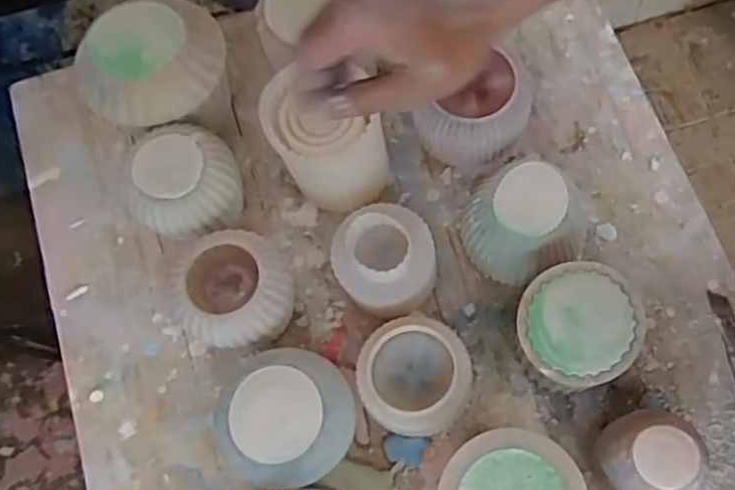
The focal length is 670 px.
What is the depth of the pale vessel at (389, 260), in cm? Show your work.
Edges: (384, 203), (384, 318)
Actual span ≈ 9.9 cm
Span in the image = 318 - 203 = 115 px
Depth = focal length · actual span / span in the image = 670 · 9.9 / 115 = 57.7 cm
